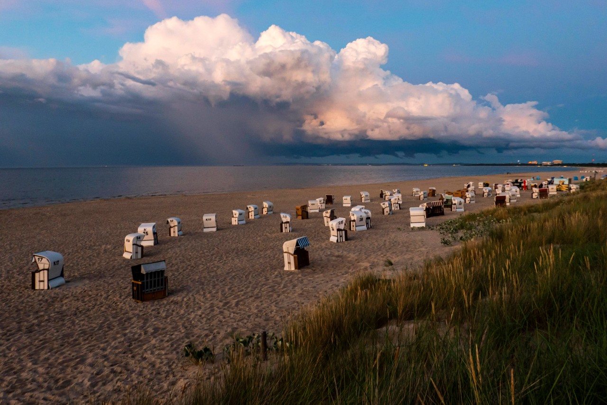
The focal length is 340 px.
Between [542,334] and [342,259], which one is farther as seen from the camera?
[342,259]

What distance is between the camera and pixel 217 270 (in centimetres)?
1110

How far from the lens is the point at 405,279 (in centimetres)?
579

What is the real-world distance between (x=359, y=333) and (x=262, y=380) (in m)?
1.65

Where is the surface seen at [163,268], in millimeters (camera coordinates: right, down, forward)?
(-3643, 1720, 8773)

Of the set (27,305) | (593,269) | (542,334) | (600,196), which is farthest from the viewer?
(600,196)

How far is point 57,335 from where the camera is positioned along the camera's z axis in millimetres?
6684

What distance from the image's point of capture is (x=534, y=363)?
2367mm

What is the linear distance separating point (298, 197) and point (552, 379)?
127ft

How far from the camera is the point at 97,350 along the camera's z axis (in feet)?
19.6

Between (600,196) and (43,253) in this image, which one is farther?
(600,196)

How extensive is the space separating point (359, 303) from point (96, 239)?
17.2 m

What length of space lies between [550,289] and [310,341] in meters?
2.80

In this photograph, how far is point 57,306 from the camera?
8375 mm

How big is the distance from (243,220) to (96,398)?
16829mm

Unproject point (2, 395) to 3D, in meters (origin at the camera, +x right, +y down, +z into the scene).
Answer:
(-4.27, 2.73, 4.77)

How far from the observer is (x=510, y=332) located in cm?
317

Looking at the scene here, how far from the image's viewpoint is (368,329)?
13.7 ft

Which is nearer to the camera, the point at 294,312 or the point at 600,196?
the point at 294,312

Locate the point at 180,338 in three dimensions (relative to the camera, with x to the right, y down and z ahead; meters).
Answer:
(-2.28, 2.52, 6.22)

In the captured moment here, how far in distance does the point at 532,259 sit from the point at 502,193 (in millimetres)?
24973

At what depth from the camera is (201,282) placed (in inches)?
391

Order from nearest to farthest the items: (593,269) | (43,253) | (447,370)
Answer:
(447,370), (593,269), (43,253)
